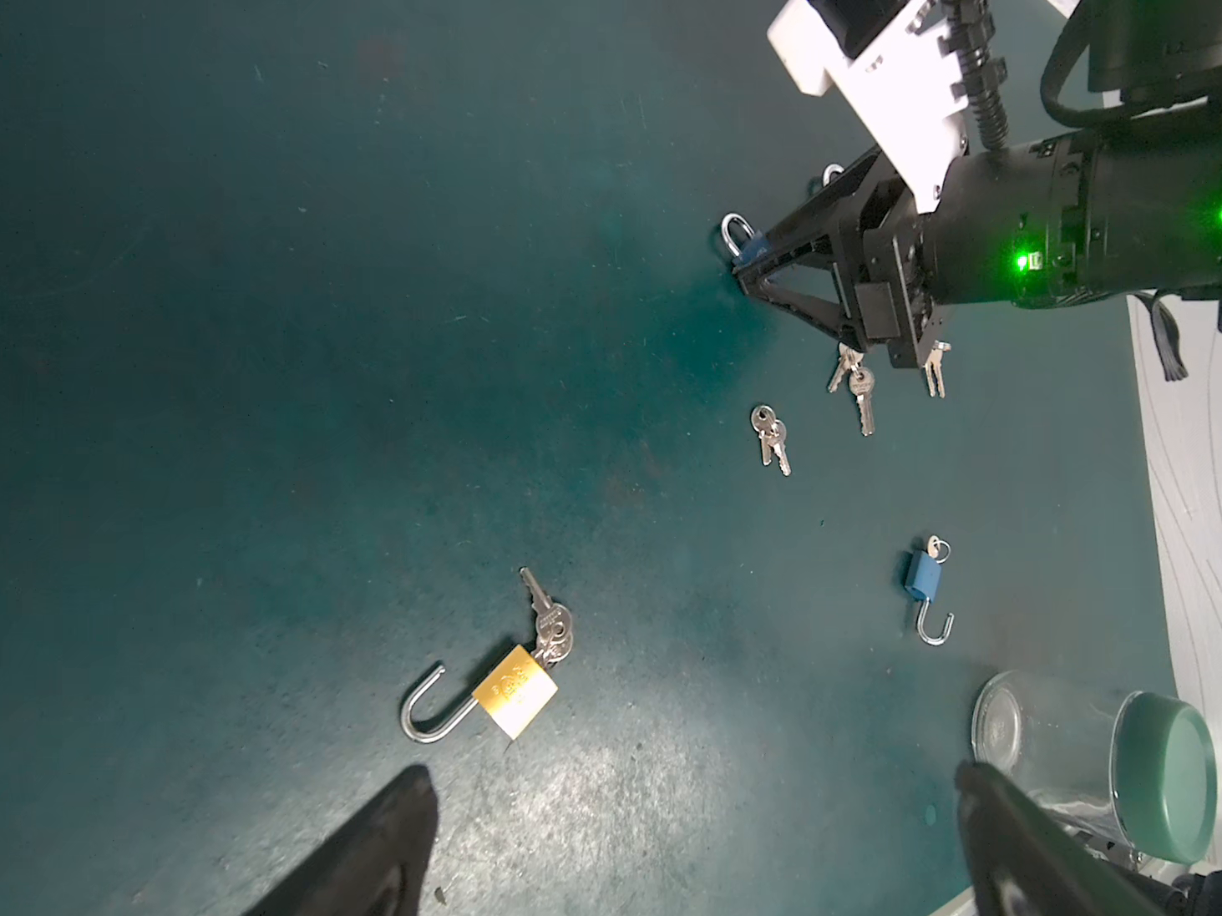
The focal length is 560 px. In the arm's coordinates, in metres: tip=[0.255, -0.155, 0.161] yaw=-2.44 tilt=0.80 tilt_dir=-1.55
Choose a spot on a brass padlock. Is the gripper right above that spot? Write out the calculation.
Brass padlock: at (514, 690)
Where the gripper would land: (472, 662)
Offset right in the picture: about 0.014 m
Offset up in the picture: about -0.010 m
Picture right, in the arm's axes = (cos(yaw), sin(yaw)) = (cos(-2.44), sin(-2.44)) = (-0.764, -0.645)
Picture up, in the arm's axes = (-sin(yaw), cos(yaw)) = (0.645, -0.764)
Move = offset right * picture right + offset up * picture up = 0.014 * (-0.764, -0.645) + (-0.010) * (0.645, -0.764) = (-0.017, -0.001) m
Goal = tip + move = (0.255, -0.155) + (-0.017, -0.001) = (0.238, -0.156) m
Length of the move = sqrt((-0.017)^2 + (-0.001)^2) = 0.017 m
Lined up (within 0.02 m)? 0.017 < 0.02, so yes
